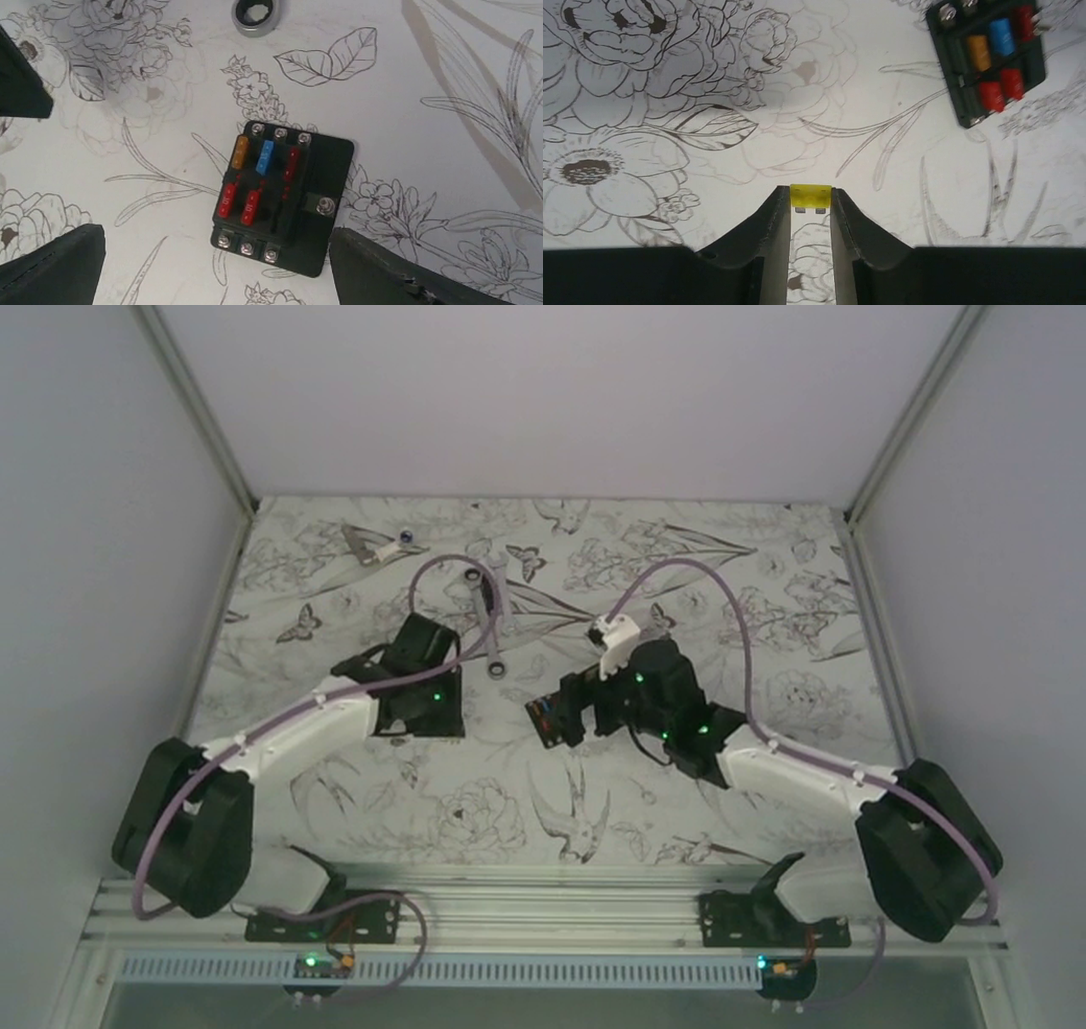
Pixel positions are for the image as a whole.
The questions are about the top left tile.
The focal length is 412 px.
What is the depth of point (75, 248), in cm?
11.6
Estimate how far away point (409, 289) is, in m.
0.092
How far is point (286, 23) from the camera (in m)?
0.280
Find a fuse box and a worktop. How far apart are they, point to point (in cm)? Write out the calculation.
Fuse box: pixel (282, 200), depth ≈ 23.7 cm
Worktop: pixel (147, 90), depth ≈ 30.1 cm
Offset across the image ≈ 11.9 cm
Depth offset = 30.1 - 23.7 = 6.4 cm
Distance = sqrt(offset across the image^2 + depth offset^2) = sqrt(11.9^2 + 6.4^2) = 13.5 cm
